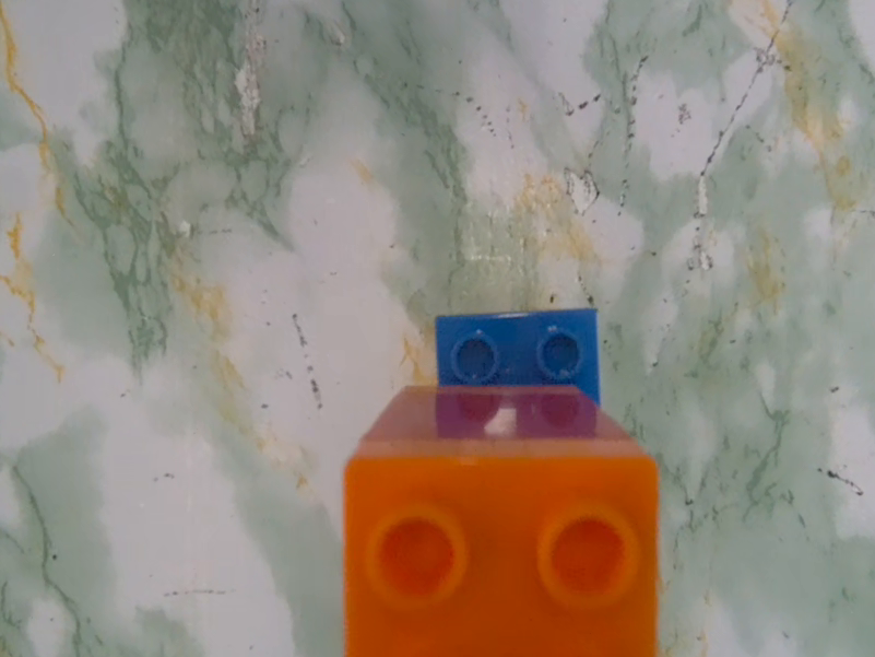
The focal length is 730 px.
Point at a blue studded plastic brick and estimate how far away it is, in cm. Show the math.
Location: (489, 348)
Edge pixels: (437, 360), (599, 355)
Size in pixels = √((599 - 437)² + (360 - 355)²) = 162 px
True size ≈ 3.1 cm
Distance from the camera = focal length · true size / size in pixels = 730 · 3.1 / 162 = 14.0 cm
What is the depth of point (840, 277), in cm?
21.8
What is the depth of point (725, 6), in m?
0.217
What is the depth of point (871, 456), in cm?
21.9
